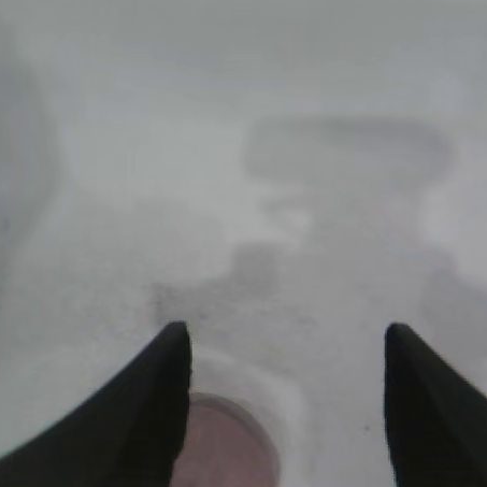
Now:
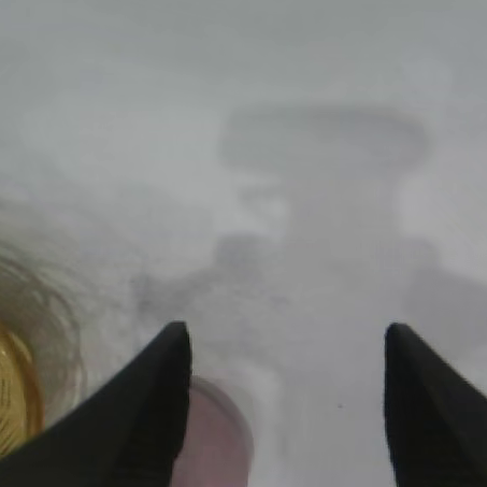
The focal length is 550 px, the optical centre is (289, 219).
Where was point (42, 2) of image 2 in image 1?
[71, 32]
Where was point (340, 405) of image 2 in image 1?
[366, 426]
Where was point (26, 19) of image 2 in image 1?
[56, 49]
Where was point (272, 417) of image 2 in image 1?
[297, 438]
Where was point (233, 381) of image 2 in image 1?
[258, 401]
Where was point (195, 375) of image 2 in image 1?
[220, 395]
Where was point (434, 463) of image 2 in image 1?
on the gripper
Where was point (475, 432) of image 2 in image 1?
on the gripper
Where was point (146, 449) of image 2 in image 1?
on the gripper
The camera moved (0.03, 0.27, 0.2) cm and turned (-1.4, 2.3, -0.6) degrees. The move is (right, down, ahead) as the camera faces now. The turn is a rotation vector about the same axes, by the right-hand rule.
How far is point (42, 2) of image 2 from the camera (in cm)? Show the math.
Same point in image 1: (71, 32)
Lens distortion: small
With the camera's turn undone = (71, 32) rotated by (1.4, -2.3, 0.6) degrees = (45, 11)
Disparity in y = 11 - 2 = 9 px, too small to triangulate
Depth by eye ≈ 23.8 cm
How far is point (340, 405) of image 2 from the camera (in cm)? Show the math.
Same point in image 1: (366, 426)
Lens distortion: small
With the camera's turn undone = (366, 426) rotated by (1.4, -2.3, 0.6) degrees = (341, 411)
Disparity in y = 411 - 405 = 6 px, too small to triangulate
Depth by eye ≈ 22.9 cm
